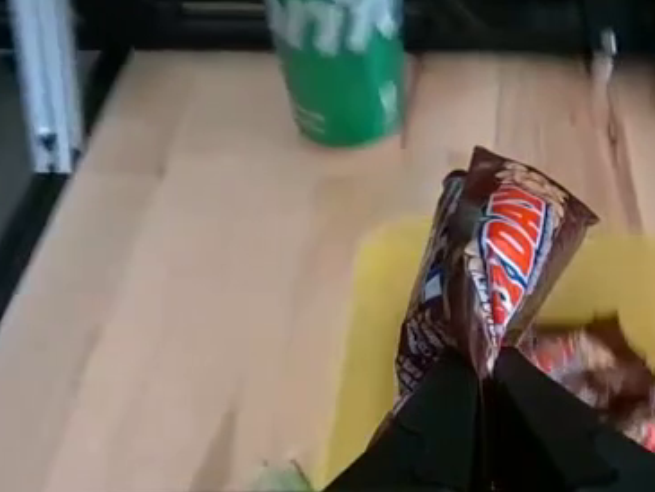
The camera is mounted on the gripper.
- measured depth of the green can at <336, 43>: 273 millimeters
- farther from lens, the point at <359, 349> or the point at <637, 130>: the point at <637, 130>
- the point at <38, 399> camera depth: 281 millimeters
